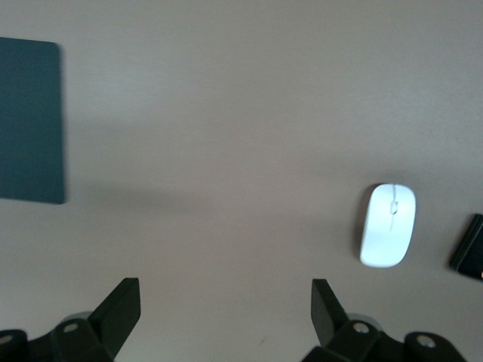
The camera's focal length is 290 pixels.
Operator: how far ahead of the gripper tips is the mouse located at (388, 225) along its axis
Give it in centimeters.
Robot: 19.4cm
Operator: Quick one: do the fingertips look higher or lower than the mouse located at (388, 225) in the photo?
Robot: lower
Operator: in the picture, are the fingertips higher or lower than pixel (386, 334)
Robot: higher
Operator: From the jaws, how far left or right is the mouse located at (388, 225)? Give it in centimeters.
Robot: 18.8cm to the right
